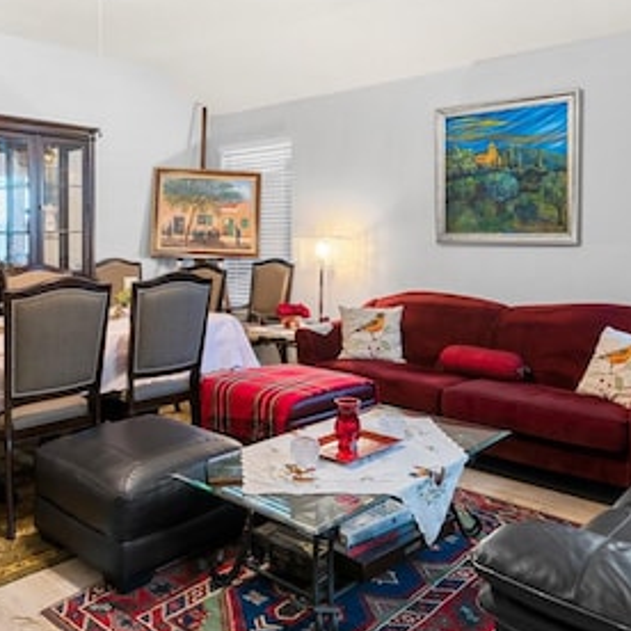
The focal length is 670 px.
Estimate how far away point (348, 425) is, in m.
2.553
